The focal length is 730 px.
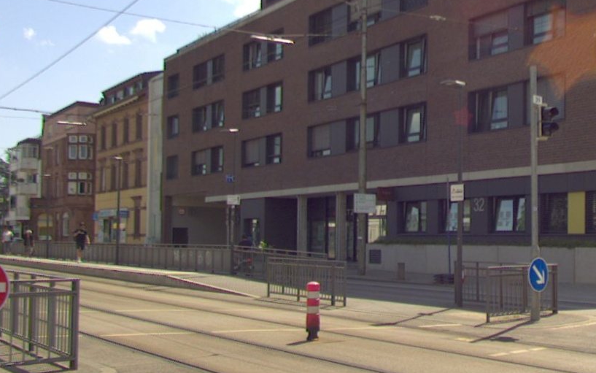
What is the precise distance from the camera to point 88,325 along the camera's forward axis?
1311 centimetres

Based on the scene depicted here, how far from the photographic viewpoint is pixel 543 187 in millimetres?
25309

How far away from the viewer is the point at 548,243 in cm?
2368

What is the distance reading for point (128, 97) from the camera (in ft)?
217

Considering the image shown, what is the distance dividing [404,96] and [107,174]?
4188cm

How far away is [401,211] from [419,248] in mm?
3698

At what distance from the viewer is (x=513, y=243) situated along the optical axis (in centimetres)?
2626

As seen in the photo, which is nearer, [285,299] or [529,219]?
[285,299]

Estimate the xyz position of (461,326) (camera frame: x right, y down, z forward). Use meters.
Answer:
(2.79, 2.34, 12.16)

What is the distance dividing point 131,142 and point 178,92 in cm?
1037

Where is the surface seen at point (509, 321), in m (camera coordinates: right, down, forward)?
(3.79, 2.36, 12.62)

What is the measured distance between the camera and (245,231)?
45.4 meters

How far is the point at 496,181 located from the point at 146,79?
135 feet

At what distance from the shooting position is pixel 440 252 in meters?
28.1

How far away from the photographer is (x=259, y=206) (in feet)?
144

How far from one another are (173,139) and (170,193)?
13.5 feet

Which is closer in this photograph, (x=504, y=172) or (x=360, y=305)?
(x=360, y=305)

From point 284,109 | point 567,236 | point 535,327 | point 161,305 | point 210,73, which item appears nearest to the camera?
point 535,327

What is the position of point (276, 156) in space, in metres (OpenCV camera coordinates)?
(-1.09, -1.64, 42.91)

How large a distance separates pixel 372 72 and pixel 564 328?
2461 centimetres

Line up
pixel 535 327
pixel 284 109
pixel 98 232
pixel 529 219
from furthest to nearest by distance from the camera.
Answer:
1. pixel 98 232
2. pixel 284 109
3. pixel 529 219
4. pixel 535 327

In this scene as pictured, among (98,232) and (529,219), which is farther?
(98,232)

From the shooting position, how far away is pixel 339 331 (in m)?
11.9
